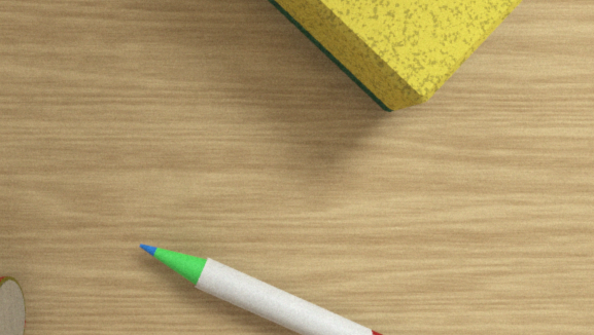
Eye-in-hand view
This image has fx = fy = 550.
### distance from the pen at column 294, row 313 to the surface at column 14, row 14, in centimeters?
About 13.6 cm, straight-line.

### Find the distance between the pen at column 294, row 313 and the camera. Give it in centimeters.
I'd say 17.8 cm.

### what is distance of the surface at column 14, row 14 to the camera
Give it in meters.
Looks like 0.176 m.

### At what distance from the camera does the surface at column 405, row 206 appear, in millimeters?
191 mm.

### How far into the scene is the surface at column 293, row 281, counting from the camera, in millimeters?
The camera is 188 mm from the surface at column 293, row 281.

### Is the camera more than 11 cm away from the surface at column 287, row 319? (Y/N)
Y

